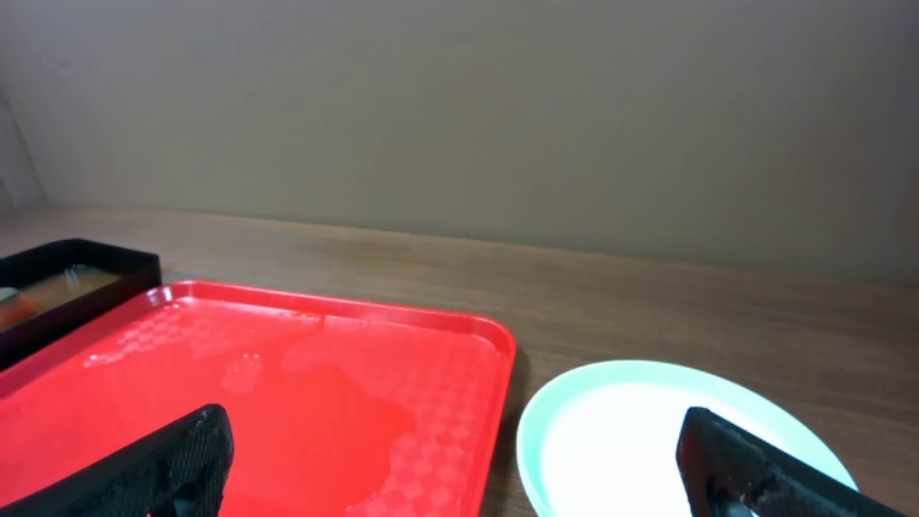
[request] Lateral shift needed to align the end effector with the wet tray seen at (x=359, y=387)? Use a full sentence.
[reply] The arm's lateral step to align the jaws with the wet tray seen at (x=359, y=387) is 0.078 m left.
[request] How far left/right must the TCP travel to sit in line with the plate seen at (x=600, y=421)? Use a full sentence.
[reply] Lining my fingers up with the plate seen at (x=600, y=421) takes a sideways move of 0.103 m right.
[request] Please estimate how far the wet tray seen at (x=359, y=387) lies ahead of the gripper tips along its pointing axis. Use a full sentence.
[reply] The approach depth from the fingertips to the wet tray seen at (x=359, y=387) is about 0.224 m.
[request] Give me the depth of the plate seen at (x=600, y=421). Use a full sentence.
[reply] The plate seen at (x=600, y=421) has a depth from the camera of 0.334 m.
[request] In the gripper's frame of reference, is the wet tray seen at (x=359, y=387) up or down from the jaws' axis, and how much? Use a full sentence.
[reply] For the arm to point straight at the wet tray seen at (x=359, y=387), its up/down shift in the end effector's frame is 0.179 m down.
